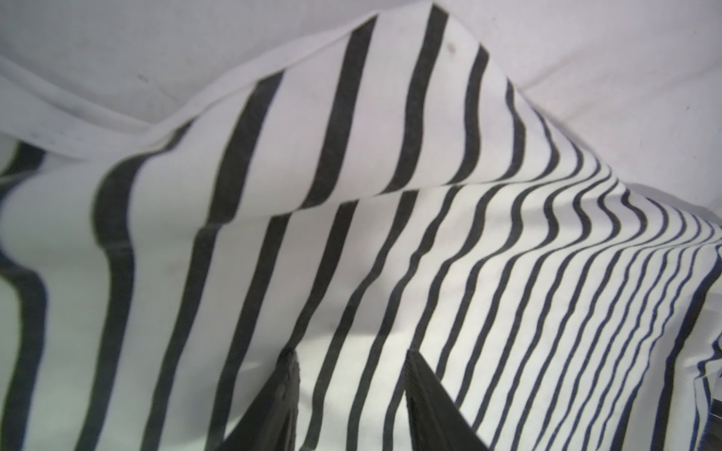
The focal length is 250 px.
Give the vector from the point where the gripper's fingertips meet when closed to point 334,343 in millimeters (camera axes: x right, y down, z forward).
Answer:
(-8, -5, 7)

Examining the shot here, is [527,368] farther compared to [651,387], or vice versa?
[651,387]

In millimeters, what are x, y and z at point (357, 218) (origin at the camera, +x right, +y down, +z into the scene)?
(1, -1, 91)

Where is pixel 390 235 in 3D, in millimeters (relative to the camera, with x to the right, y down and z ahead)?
(14, 5, 97)

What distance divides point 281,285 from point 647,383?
10.94 inches

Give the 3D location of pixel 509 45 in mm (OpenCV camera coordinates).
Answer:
(60, -64, 98)

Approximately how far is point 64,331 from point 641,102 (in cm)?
25.2

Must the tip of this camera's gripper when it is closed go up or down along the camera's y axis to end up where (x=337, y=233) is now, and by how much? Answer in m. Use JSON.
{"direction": "up", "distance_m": 0.047}

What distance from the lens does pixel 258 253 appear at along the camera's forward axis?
0.279 ft

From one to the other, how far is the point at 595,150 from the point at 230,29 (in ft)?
0.533

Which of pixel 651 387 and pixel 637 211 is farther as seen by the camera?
pixel 651 387

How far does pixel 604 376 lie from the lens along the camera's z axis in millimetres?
170

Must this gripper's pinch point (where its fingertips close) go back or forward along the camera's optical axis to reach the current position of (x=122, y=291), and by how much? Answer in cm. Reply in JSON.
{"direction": "back", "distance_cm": 1.9}

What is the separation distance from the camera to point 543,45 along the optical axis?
0.104 m

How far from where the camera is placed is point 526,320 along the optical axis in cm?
13.5

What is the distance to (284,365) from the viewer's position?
0.083 m

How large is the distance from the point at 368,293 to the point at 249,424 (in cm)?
5.4

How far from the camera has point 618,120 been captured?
12.5 cm

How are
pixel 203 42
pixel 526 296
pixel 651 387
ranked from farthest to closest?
1. pixel 651 387
2. pixel 526 296
3. pixel 203 42

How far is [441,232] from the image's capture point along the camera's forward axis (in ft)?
0.339

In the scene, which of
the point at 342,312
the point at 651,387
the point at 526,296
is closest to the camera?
the point at 342,312

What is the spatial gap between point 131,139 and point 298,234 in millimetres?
52

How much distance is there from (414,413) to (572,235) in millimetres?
112

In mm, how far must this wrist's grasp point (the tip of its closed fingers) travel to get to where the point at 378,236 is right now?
47

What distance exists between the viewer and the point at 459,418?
64mm

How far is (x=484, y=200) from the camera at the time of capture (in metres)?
0.105
